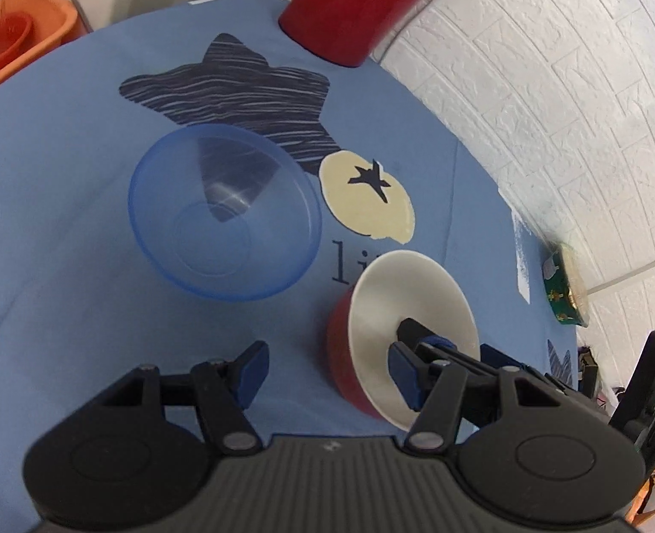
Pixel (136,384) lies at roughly 8.0 cm from the camera.
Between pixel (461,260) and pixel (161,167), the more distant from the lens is pixel (461,260).
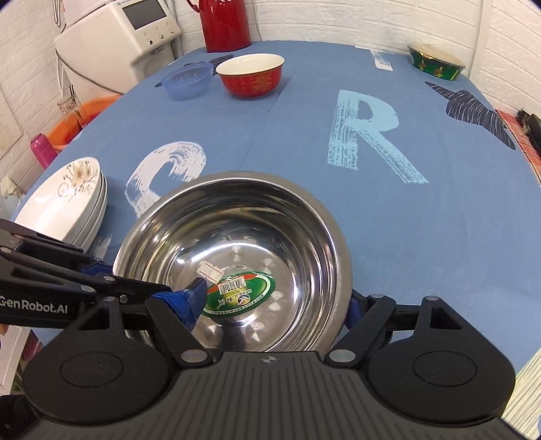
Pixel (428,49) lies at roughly 44.3 cm from the camera.
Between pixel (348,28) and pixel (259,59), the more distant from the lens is pixel (348,28).
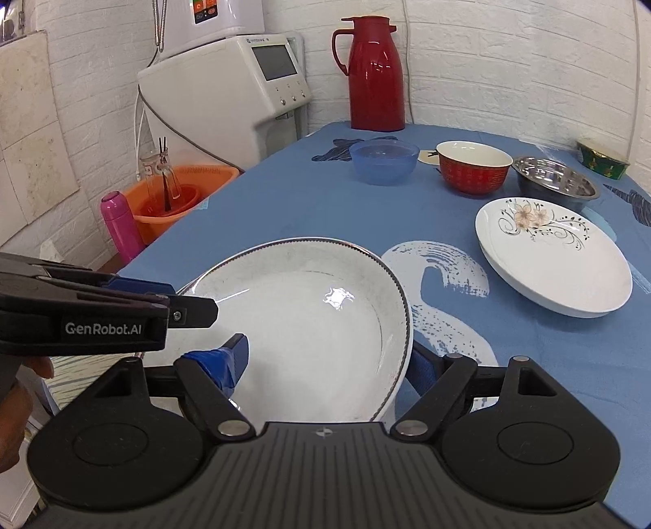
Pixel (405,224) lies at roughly 31.9 cm from the camera.
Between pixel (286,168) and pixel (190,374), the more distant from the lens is pixel (286,168).
